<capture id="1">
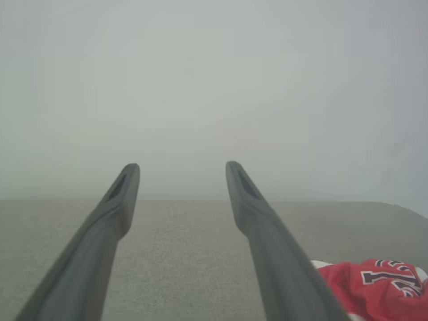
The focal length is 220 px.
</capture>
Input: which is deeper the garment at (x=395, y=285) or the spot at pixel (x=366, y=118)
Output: the spot at pixel (x=366, y=118)
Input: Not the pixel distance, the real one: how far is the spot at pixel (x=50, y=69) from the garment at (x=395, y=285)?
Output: 25.1 in
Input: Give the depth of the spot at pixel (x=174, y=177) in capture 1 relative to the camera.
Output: 23.6 in
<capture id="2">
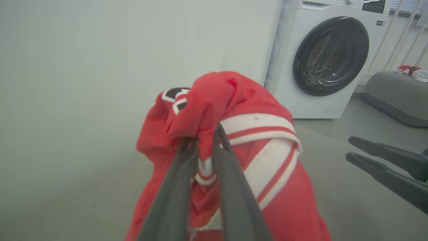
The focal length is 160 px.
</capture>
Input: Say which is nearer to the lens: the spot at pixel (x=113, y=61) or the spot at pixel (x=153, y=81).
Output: the spot at pixel (x=113, y=61)
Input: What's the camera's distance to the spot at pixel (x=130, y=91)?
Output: 17.9 in
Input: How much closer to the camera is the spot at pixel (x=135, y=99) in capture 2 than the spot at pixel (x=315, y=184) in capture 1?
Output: 10.5 in
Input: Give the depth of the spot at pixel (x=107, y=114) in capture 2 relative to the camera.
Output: 17.0 in
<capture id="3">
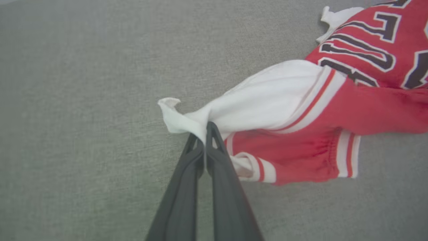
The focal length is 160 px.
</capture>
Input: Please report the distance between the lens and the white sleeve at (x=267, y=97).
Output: 4.8 in
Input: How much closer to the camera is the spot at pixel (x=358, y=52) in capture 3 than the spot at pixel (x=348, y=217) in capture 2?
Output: 5.2 in
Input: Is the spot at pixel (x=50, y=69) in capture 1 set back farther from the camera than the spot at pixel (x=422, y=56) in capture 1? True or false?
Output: false
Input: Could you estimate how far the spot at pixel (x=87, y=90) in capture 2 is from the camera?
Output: 14.9 in
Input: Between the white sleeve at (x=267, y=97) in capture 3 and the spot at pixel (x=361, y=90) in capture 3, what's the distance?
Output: 3.1 in
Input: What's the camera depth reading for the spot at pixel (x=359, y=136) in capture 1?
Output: 27.7 in
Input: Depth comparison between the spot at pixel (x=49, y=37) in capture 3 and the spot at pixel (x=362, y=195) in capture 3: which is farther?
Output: the spot at pixel (x=49, y=37) in capture 3
